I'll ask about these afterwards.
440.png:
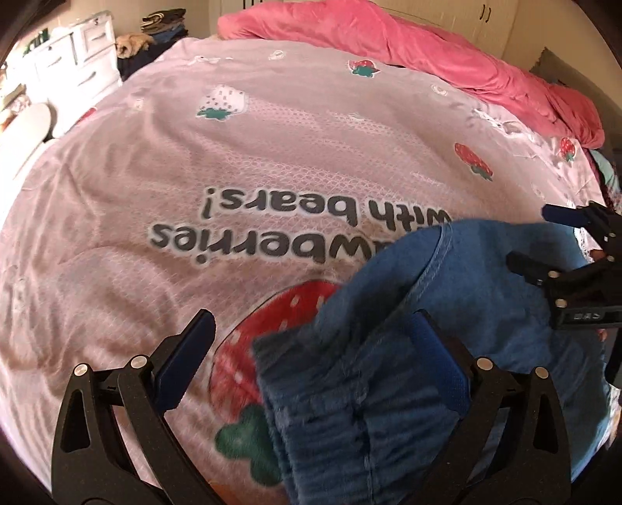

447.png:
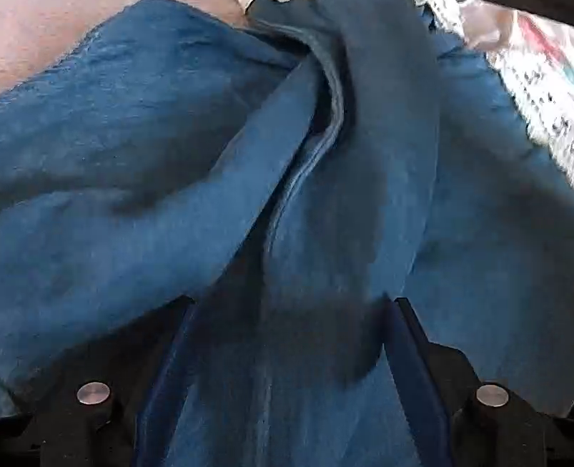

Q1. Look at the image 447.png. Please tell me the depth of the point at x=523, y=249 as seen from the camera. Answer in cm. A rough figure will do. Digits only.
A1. 17

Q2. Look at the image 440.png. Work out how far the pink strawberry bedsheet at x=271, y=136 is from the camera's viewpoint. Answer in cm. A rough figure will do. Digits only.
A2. 19

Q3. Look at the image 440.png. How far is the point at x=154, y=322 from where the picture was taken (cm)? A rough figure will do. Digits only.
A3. 11

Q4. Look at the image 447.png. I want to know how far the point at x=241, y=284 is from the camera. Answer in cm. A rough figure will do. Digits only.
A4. 12

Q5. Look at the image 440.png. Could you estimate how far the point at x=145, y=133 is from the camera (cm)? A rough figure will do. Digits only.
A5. 18

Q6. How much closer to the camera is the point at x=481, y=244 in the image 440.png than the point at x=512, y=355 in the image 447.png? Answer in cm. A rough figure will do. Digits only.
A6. 2

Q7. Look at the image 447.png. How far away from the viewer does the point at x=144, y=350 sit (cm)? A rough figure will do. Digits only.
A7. 9

